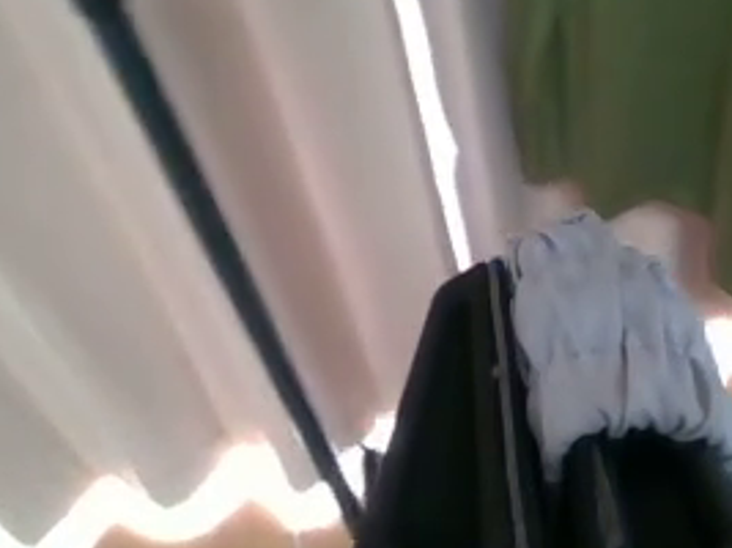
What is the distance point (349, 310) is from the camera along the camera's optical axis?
3.077 feet

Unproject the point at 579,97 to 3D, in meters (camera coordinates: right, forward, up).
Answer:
(0.154, 0.649, 0.128)

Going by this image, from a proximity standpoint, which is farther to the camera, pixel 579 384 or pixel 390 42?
pixel 390 42

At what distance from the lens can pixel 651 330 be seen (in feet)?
0.299

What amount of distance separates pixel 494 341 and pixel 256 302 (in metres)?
0.537

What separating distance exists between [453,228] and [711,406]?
2.362 ft

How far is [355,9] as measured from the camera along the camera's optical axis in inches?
25.60

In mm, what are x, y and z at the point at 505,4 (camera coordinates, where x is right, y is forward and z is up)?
(100, 654, 194)

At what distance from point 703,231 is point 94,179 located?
1.779ft

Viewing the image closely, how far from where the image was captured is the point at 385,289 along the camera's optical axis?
0.889 metres

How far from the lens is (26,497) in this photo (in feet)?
3.478

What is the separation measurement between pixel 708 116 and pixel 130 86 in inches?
14.49

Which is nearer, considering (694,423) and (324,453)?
(694,423)

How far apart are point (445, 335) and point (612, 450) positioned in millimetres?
24

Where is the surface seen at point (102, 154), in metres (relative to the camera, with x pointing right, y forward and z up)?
(-0.214, 0.768, 0.097)

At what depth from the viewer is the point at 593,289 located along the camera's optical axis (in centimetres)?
9.7

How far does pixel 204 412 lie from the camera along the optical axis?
1019mm

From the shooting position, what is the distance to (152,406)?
965 mm

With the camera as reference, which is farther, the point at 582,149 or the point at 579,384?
the point at 582,149

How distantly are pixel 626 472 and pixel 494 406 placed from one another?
0.046ft

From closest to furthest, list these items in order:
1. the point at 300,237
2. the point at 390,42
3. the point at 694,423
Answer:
1. the point at 694,423
2. the point at 390,42
3. the point at 300,237

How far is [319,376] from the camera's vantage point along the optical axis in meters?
0.976

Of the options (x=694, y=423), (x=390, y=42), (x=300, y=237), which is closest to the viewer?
(x=694, y=423)
